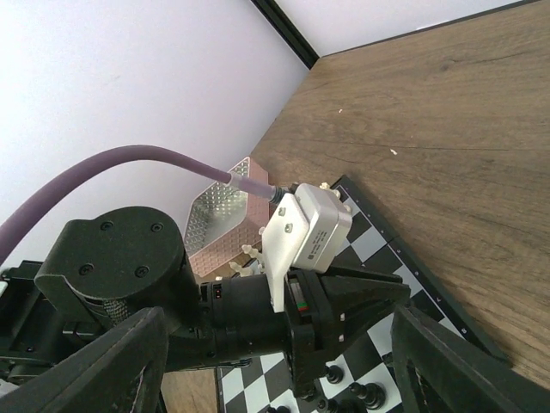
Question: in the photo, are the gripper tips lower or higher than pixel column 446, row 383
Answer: higher

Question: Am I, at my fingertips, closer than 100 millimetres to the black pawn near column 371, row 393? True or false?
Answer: false

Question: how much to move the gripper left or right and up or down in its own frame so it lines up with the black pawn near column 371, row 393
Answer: 75 millimetres to the right / 175 millimetres down

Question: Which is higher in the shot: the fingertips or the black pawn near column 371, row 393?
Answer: the fingertips

